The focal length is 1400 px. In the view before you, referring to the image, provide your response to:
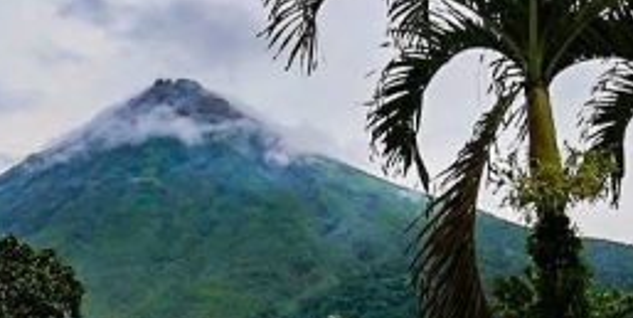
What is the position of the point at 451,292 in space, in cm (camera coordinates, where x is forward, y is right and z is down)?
(606, 59, 58)

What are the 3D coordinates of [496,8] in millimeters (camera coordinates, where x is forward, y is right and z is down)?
(6257, 800, -667)

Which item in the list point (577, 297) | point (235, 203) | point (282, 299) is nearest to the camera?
point (577, 297)

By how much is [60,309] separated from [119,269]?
182 feet

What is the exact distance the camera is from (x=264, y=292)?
203ft

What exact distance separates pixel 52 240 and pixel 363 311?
4102cm

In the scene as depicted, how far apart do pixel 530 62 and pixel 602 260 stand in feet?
196

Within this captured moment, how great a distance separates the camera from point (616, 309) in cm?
1360

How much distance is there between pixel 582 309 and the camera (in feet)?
18.4

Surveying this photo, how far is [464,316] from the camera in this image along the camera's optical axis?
19.9 feet

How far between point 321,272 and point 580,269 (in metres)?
57.6

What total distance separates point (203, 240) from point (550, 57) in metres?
66.0

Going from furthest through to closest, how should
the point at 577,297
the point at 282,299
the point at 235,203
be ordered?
the point at 235,203 → the point at 282,299 → the point at 577,297

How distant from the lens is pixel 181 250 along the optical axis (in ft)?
234

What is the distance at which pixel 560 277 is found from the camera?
561cm

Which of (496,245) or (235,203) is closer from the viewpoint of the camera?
(496,245)

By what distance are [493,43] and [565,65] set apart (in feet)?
2.27

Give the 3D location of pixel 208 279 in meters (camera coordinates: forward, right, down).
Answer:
(64.10, -4.95, 5.52)

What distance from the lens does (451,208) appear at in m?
6.10

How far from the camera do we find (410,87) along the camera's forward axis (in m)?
6.83

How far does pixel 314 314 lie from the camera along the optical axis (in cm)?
4408

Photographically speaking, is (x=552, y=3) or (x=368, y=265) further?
(x=368, y=265)
